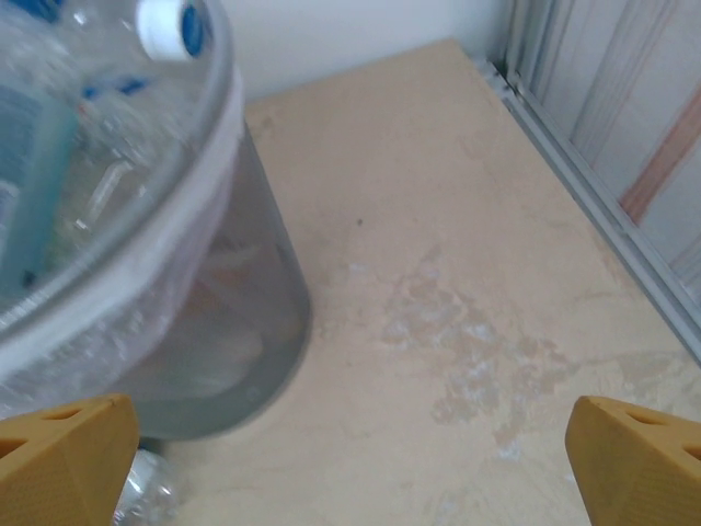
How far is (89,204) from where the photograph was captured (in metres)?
0.183

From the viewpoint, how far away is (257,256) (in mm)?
269

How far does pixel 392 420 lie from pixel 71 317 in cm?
28.0

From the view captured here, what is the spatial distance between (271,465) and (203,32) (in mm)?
325

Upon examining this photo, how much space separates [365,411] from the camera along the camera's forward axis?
0.375 metres

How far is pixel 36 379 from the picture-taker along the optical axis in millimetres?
165

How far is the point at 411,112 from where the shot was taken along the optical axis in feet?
1.779

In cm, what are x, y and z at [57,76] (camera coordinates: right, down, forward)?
(-13.2, -8.4, 19.4)

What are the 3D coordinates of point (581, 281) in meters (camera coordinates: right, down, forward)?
(0.220, 0.020, 0.404)

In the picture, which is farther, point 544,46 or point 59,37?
point 544,46

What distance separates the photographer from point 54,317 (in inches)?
5.83

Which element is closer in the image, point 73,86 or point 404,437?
point 73,86

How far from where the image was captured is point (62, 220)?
0.571ft

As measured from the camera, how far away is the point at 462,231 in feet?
1.471

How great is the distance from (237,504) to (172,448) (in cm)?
7.9

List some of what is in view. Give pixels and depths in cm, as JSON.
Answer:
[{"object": "bin", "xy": [209, 330], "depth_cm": 24.2}]

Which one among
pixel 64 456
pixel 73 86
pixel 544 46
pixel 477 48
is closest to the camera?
pixel 64 456

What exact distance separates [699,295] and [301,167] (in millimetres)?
440
